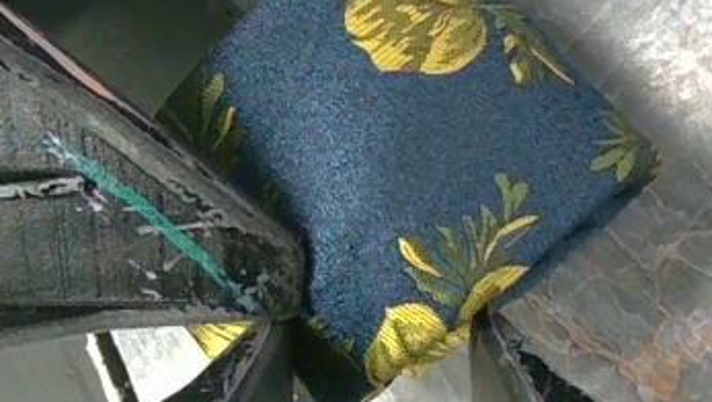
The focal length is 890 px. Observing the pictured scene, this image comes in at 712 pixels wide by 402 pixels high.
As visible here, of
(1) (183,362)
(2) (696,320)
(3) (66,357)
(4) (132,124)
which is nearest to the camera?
(4) (132,124)

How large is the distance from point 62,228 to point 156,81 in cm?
8.5

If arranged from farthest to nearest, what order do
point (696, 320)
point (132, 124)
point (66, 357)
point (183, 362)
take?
point (66, 357)
point (183, 362)
point (696, 320)
point (132, 124)

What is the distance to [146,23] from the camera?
0.655 ft

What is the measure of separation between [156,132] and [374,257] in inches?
1.43

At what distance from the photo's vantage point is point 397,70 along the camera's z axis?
141 mm

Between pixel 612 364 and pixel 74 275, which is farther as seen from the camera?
pixel 612 364

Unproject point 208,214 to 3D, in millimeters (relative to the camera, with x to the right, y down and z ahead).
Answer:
(-21, 2, 127)

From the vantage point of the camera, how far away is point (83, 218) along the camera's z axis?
0.413 feet

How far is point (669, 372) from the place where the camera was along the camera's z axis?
16.6 centimetres

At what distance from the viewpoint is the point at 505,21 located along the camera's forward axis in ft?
0.487

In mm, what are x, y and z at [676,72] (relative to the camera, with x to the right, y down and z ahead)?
(60, -24, 165)

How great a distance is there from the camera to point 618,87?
0.172 meters

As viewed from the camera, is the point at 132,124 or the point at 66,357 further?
the point at 66,357

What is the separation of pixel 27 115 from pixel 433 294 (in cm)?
6.2

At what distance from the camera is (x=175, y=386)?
0.788 feet

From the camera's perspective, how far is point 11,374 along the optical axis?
10.95 inches

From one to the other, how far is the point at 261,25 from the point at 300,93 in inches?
0.55

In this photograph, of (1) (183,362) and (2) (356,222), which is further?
(1) (183,362)

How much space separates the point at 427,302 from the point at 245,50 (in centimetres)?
5.1

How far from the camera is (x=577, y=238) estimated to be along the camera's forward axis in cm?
13.8

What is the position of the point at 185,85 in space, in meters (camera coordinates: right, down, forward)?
(-0.028, -0.019, 0.150)

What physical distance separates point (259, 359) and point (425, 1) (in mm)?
65
